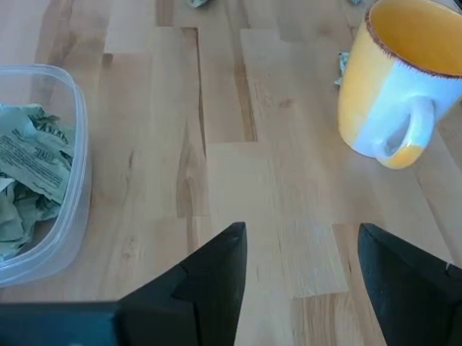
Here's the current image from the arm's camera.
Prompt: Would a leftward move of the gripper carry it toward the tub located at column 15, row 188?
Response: yes

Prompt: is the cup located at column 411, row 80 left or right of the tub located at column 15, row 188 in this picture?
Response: right

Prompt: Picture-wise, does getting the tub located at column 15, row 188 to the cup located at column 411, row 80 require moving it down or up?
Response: up

